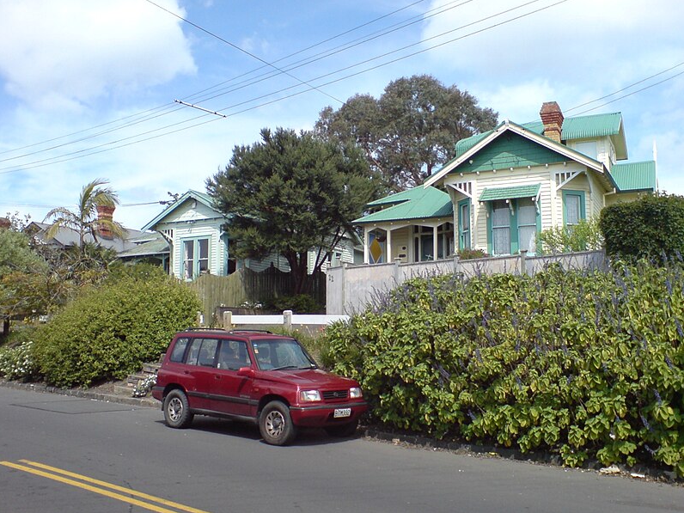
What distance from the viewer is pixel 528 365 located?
971cm

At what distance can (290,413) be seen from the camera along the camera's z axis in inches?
409

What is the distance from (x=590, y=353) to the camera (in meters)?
8.94

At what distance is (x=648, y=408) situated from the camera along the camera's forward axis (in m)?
8.39

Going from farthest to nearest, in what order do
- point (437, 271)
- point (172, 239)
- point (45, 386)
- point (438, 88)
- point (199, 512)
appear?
point (438, 88) > point (172, 239) > point (45, 386) > point (437, 271) > point (199, 512)

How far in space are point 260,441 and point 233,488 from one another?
3.36m

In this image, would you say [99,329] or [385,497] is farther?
[99,329]

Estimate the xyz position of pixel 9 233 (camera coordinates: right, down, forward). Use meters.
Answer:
(-16.85, -1.18, 33.56)

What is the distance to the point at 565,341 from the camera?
937 cm

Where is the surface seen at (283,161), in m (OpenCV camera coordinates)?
(-2.33, -3.77, 26.17)

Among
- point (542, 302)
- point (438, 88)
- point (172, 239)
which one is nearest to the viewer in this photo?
point (542, 302)

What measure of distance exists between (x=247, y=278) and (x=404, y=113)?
76.5 ft

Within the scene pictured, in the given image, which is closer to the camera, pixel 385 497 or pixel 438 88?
pixel 385 497

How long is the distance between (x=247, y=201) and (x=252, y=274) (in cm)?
392

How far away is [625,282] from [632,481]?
2851mm

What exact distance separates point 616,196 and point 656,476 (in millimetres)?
17681

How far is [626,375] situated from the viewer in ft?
28.4

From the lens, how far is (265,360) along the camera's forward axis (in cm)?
1141

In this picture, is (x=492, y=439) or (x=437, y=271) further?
(x=437, y=271)

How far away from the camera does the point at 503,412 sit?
9.74 metres

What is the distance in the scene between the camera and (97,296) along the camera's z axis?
19.4 metres

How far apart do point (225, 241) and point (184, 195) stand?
3247 millimetres

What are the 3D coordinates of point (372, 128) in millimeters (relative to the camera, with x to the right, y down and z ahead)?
(2191, -9204, 47556)
